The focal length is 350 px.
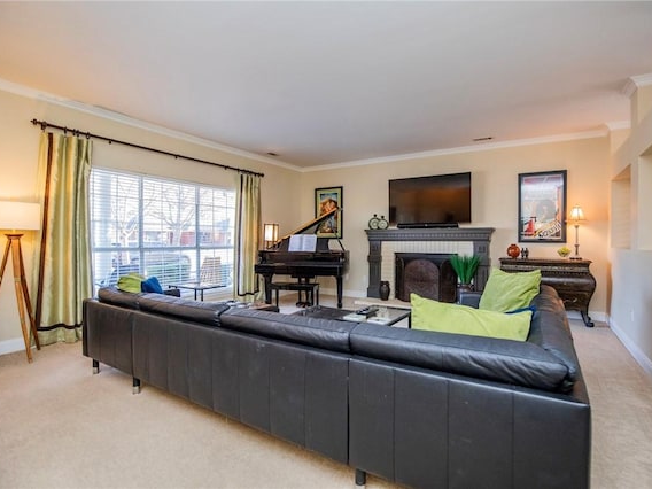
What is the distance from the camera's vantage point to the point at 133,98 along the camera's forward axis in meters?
3.75

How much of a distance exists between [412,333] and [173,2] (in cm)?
244

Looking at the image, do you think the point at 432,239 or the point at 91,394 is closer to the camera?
the point at 91,394

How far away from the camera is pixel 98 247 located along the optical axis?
4.25 metres

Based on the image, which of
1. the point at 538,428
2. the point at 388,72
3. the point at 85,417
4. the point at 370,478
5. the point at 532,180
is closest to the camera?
the point at 538,428

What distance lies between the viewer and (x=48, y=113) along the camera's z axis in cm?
378

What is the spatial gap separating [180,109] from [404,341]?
12.5 ft

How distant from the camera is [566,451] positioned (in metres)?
1.16

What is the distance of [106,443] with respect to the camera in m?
2.02

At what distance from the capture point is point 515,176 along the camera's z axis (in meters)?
5.34

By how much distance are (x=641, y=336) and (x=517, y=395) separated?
3063mm

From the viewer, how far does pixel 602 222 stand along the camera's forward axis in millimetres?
4831

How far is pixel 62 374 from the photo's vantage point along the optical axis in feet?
9.80

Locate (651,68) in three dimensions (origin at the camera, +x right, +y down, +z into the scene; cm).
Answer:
(286, -155, 305)

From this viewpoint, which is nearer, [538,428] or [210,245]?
[538,428]

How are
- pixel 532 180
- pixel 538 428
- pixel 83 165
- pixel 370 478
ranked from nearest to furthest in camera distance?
pixel 538 428 → pixel 370 478 → pixel 83 165 → pixel 532 180

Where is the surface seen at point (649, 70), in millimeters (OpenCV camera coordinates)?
(2881, -1550, 3095)

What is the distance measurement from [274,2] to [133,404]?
112 inches

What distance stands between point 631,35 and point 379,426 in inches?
128

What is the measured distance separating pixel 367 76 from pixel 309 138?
209cm

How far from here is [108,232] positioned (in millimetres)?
4338

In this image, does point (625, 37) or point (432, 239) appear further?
point (432, 239)

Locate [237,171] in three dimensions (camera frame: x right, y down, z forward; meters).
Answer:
(-1.49, -1.22, 5.93)
